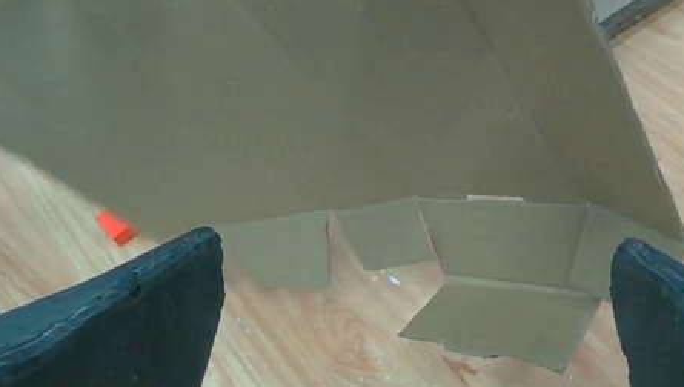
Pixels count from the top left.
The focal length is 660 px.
**Range to pixel [366, 294]?**
~44.5 centimeters

**Distance to pixel [334, 252] exceeds distance to pixel [154, 310] by how much?**
~34.5 centimeters

**Any idea how far pixel [366, 294] is from pixel [334, 252]?**
~3.9 centimeters

**What distance separates pixel [361, 292] from the camera?**
~44.6 centimeters

**Out of pixel [380, 332] and pixel [140, 383], which is closer in?**
Pixel [140, 383]

